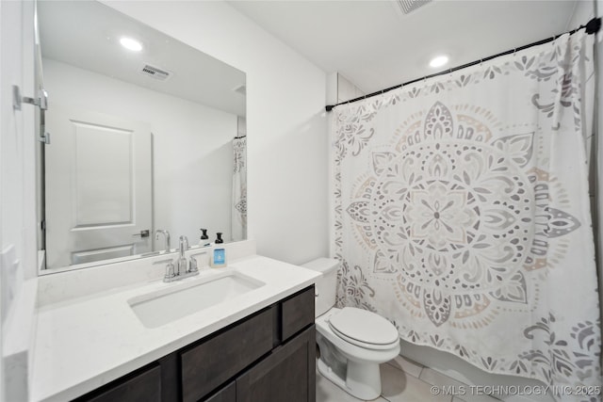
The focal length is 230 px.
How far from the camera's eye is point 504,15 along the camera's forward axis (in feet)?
4.91

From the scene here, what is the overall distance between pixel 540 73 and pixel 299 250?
1.75 m

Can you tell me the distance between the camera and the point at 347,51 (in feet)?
6.06

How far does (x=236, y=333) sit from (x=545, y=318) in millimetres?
1529

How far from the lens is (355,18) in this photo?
4.99ft

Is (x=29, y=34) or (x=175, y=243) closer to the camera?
(x=29, y=34)

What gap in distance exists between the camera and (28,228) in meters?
0.76

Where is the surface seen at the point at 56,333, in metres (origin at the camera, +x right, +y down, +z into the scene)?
(-0.70, 0.38, 0.65)

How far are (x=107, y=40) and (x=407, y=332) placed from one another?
2.36 m

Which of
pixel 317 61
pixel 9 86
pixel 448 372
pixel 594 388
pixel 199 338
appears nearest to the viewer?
pixel 9 86

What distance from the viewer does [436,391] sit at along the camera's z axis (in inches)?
56.9

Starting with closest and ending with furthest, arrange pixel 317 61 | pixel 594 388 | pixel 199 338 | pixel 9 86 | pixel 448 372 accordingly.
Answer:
pixel 9 86
pixel 199 338
pixel 594 388
pixel 448 372
pixel 317 61

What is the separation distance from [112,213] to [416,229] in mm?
1706

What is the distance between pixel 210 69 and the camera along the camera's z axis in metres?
1.33

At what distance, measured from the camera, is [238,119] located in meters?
1.45

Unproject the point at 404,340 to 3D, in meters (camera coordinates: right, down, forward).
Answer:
(0.76, 1.02, 1.69)

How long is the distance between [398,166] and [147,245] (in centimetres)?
159

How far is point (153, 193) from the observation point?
113cm

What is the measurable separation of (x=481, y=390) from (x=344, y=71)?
2.59 meters

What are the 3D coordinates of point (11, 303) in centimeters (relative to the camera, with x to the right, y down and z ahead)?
(-65, 23, 51)

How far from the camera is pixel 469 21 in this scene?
155cm

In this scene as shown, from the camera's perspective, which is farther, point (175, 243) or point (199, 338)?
point (175, 243)

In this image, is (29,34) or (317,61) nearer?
(29,34)
